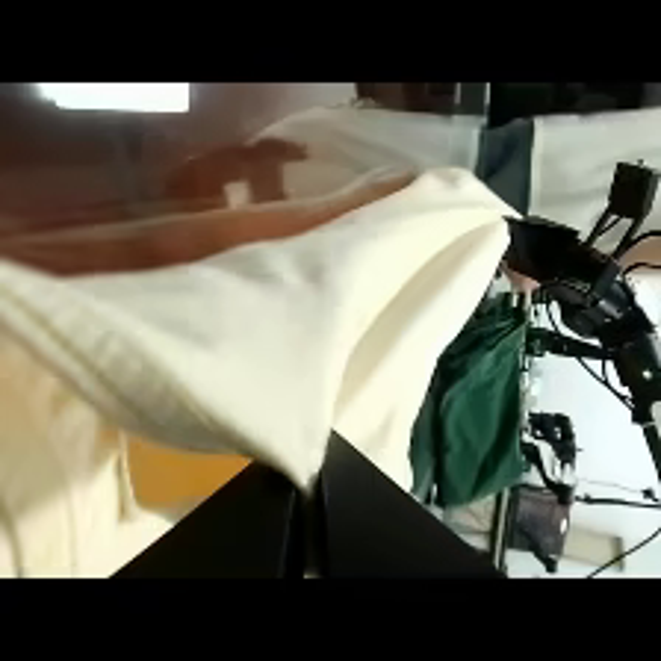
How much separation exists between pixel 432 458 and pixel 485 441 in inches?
4.33

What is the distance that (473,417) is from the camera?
105.6cm

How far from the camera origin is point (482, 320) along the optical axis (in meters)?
1.012

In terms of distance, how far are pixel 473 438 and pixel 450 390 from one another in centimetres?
13.0

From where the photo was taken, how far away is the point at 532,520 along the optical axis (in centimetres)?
327.4

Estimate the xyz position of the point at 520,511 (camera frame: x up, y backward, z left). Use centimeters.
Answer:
(-78.8, -326.9, -98.2)

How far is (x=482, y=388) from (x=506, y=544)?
2.376 m

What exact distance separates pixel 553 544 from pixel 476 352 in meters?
2.687

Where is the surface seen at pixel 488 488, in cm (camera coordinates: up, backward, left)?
(-23.2, -111.9, -28.5)

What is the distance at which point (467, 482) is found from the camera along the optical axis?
1.101 meters

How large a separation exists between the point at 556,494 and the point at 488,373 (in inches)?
73.64

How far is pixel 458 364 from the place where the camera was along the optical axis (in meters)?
0.959

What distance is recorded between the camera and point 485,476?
3.640 ft

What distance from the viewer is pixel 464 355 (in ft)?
3.148

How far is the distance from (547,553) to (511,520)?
25.0cm

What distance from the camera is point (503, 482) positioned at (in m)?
1.125

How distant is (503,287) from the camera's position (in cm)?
109.3

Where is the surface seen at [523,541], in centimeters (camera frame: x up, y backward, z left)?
(-94.9, -335.7, -102.2)
